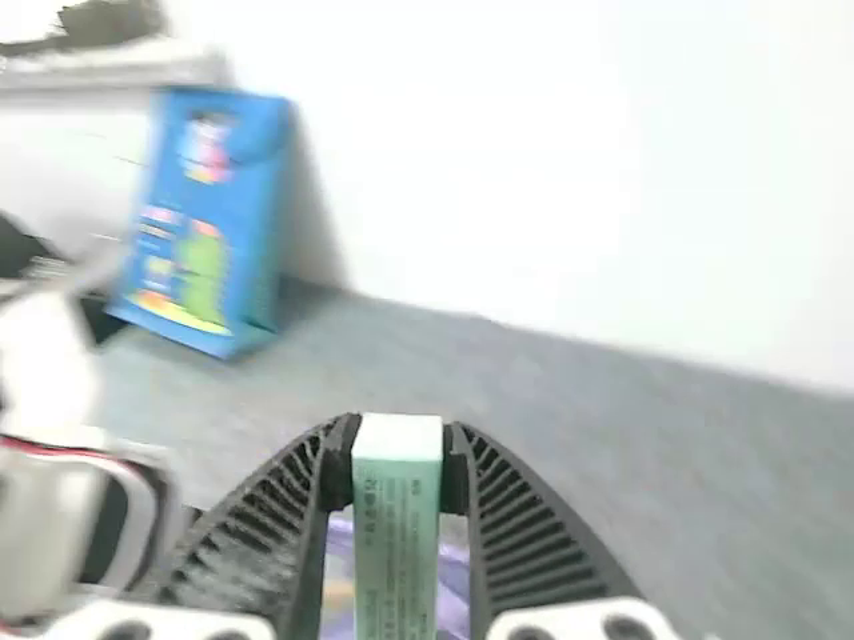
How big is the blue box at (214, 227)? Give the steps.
Real size ≈ 27.6 cm
Opposite edges: (185, 344), (248, 93)
Size in pixels = √((248 - 185)² + (344 - 93)²) = 259 px
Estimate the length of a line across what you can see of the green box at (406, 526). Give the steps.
Real size ≈ 1.7 cm
Opposite edges: (354, 526), (438, 526)
Size in pixels = 438 - 354 = 84 px
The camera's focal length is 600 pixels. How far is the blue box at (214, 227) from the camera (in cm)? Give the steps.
Distance from the camera = focal length × real size / size in pixels = 600 × 27.6 / 259 = 63.9 cm
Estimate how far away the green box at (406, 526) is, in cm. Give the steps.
Distance from the camera = focal length × real size / size in pixels = 600 × 1.7 / 84 = 12.1 cm
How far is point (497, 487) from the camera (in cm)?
10.4
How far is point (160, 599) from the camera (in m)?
0.077
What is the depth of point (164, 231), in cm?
68.9
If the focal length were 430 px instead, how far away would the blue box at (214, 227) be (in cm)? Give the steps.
Distance from the camera = focal length × real size / size in pixels = 430 × 27.6 / 259 = 45.8 cm
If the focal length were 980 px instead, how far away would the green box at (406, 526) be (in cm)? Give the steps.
Distance from the camera = focal length × real size / size in pixels = 980 × 1.7 / 84 = 19.8 cm
